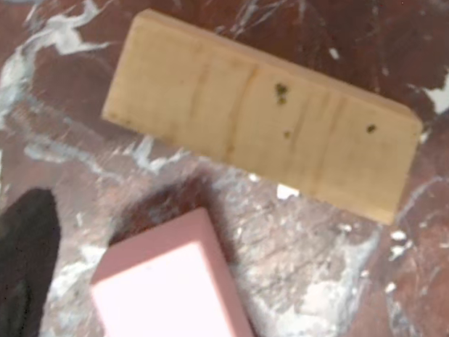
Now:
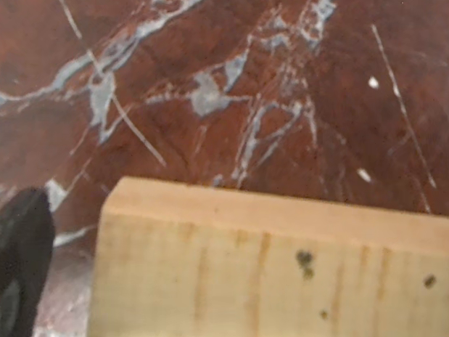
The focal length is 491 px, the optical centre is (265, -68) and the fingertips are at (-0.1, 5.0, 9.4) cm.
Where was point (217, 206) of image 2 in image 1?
[219, 41]
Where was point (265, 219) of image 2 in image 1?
[255, 57]
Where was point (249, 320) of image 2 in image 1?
[230, 125]
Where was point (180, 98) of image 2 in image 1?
out of view
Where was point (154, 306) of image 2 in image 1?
[160, 99]
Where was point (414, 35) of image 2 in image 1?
out of view
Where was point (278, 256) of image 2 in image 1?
[262, 83]
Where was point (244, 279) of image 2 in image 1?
[233, 94]
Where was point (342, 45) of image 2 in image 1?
out of view
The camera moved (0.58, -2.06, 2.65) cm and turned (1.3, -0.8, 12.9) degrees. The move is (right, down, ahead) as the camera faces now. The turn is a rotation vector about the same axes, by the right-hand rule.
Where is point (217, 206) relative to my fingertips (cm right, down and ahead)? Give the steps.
In image 1: (219, 41)
Lens distortion: small
Corrected for the turn = (219, 41) rotated by (-1.3, 0.8, -12.9) degrees = (252, 59)
Disparity in y = 59 - 206 = -147 px
Pixels from centre = 59 - (-68) = 127 px
Depth = (focal length * move down - pixels from centre * move ahead) / disparity = (491 * (-2.06) - 127 * 2.65) / (-147) = (-1011.46 - 336.55) / (-147) = -1348.01 / (-147) = 9.2 cm
Right of the camera ≈ -0.9 cm
Down from the camera ≈ 4.8 cm
From the fingertips = (right, down, depth) - fingertips = (-0.9, 4.8, 9.2) - (-0.1, 5.0, 9.4) = (-0.8, -0.2, -0.2) cm
Between the fingers? yes
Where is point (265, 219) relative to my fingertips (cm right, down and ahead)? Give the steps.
In image 1: (255, 57)
Lens distortion: small
Corrected for the turn = (255, 57) rotated by (-1.3, 0.8, -12.9) degrees = (291, 67)
Disparity in y = 67 - 219 = -152 px
Pixels from centre = 67 - (-68) = 135 px
Depth = (focal length * move down - pixels from centre * move ahead) / disparity = (491 * (-2.06) - 135 * 2.65) / (-152) = (-1011.46 - 357.75) / (-152) = -1369.21 / (-152) = 9.0 cm
Right of the camera ≈ 0.0 cm
Down from the camera ≈ 4.9 cm
From the fingertips = (right, down, depth) - fingertips = (0.0, 4.9, 9.0) - (-0.1, 5.0, 9.4) = (0.1, -0.1, -0.4) cm
Between the fingers? yes
